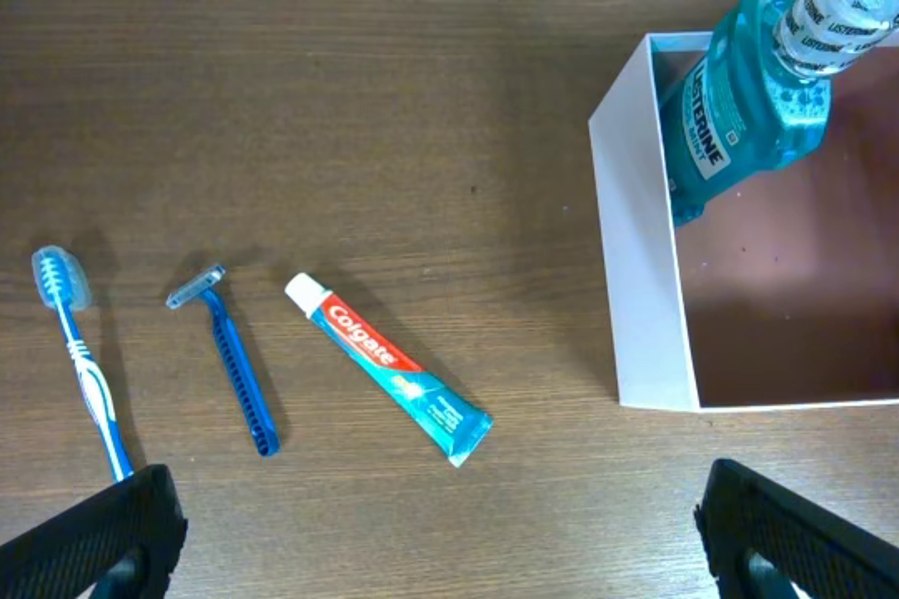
(1) Judging by the photo, is the toothpaste tube more to the left or more to the right than the blue bottle?
Solution: left
(2) To land on the toothpaste tube, should the blue bottle move up or down on screen?
Solution: down
(3) Will the fingertips go beyond the toothpaste tube if the gripper is pushed forward 0.4 m?
Solution: yes
